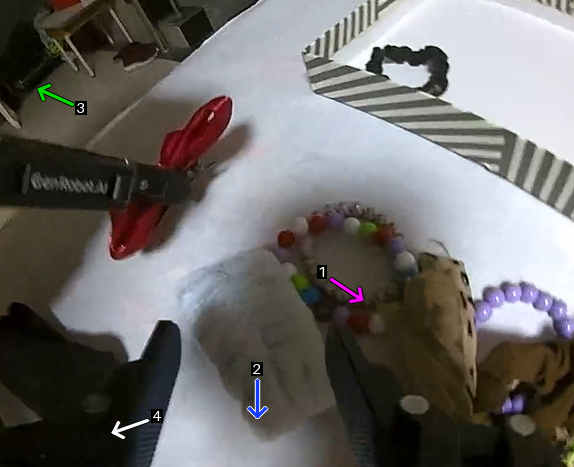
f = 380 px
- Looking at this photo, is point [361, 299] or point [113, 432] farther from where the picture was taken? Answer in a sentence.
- Of point [361, 299] and point [113, 432], the one farther from the camera is point [361, 299].
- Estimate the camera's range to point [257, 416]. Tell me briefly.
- Point [257, 416] has a depth from the camera of 14.1 centimeters.
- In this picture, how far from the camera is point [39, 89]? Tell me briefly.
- By my estimate, point [39, 89] is 255.2 centimeters from the camera.
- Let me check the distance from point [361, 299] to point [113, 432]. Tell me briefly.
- The estimated distance from point [113, 432] to point [361, 299] is 13.1 centimeters.
